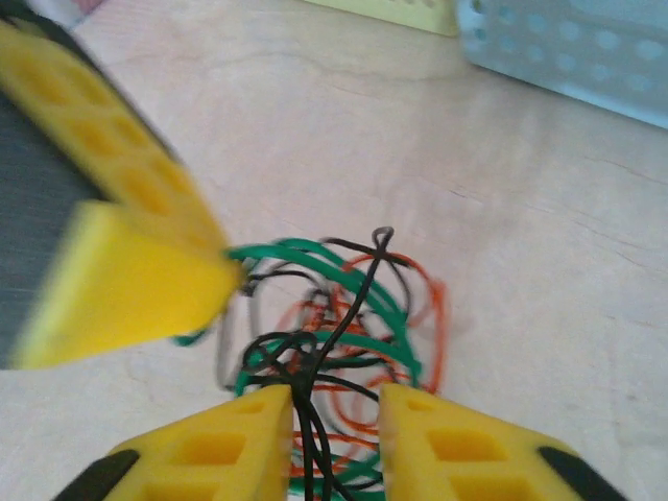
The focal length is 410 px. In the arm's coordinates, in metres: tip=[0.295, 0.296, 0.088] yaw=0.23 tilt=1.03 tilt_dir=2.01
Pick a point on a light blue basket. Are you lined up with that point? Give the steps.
Light blue basket: pixel (595, 51)
Going straight down, the gripper lands at: (401, 439)
Offset right in the picture ≈ 0.097 m
Offset up in the picture ≈ 0.130 m
Picture right, in the arm's axes = (cos(yaw), sin(yaw)) = (cos(0.23), sin(0.23)) = (0.974, 0.228)
Picture up, in the arm's axes = (-sin(yaw), cos(yaw)) = (-0.228, 0.974)
Move = offset right * picture right + offset up * picture up = 0.097 * (0.974, 0.228) + 0.130 * (-0.228, 0.974) = (0.065, 0.149) m
Target = tip + move = (0.295, 0.296) + (0.065, 0.149) = (0.360, 0.445) m
Length of the move = sqrt(0.065^2 + 0.149^2) = 0.163 m
Lined up (within 0.02 m)? 0.163 >= 0.02, so no
